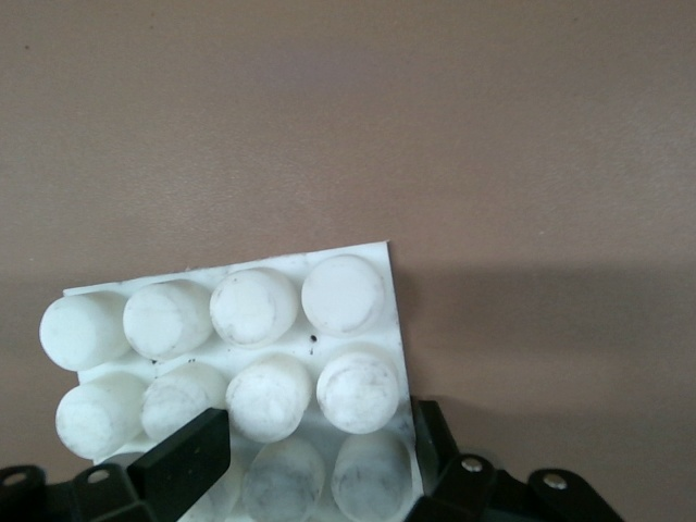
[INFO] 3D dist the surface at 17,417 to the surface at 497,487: 18.7 centimetres
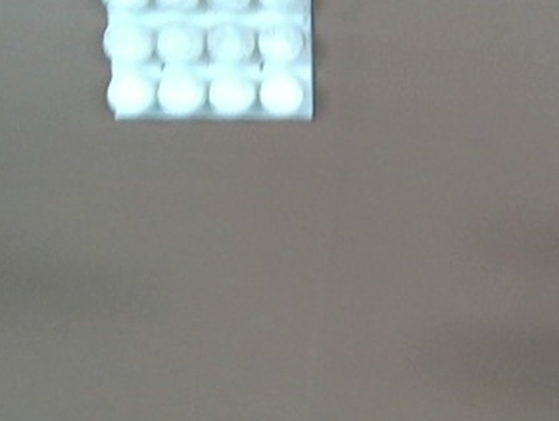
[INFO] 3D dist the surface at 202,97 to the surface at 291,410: 22.6 centimetres
